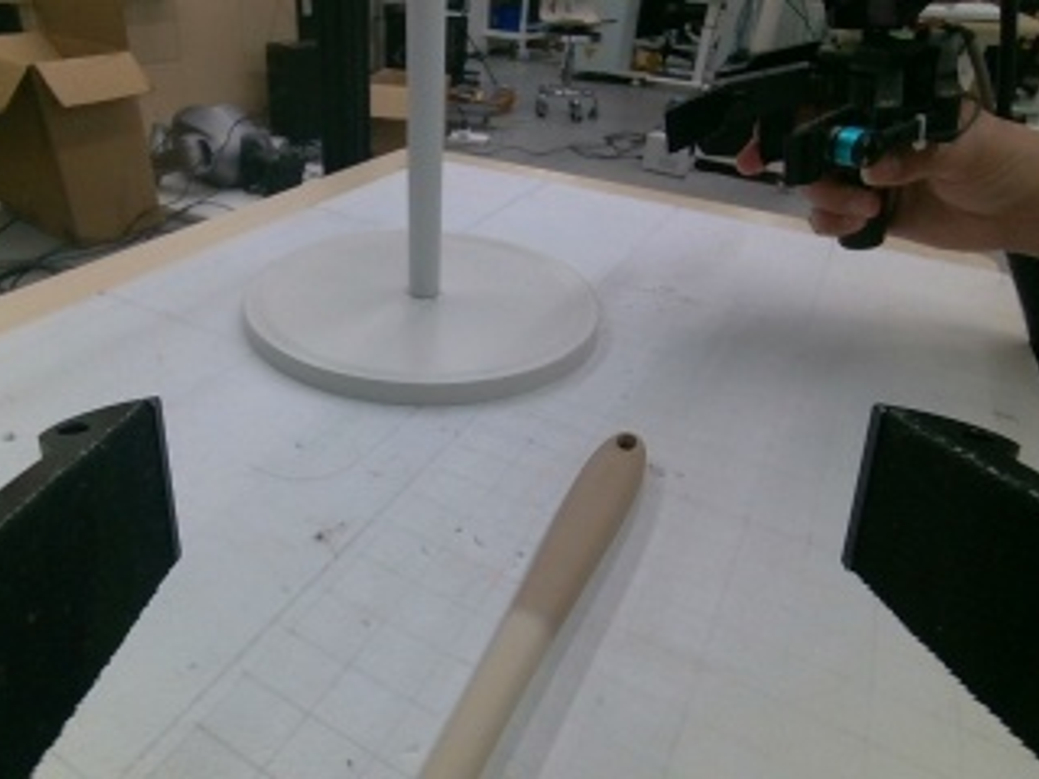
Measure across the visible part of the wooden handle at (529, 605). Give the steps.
Actual size ≈ 1.6 cm
Endpoints: (513, 597), (559, 622)
Apparent size = √((559 - 513)² + (622 - 597)²) = 52 px
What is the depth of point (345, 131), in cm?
147.0
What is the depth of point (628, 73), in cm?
403.7
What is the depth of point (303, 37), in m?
3.095
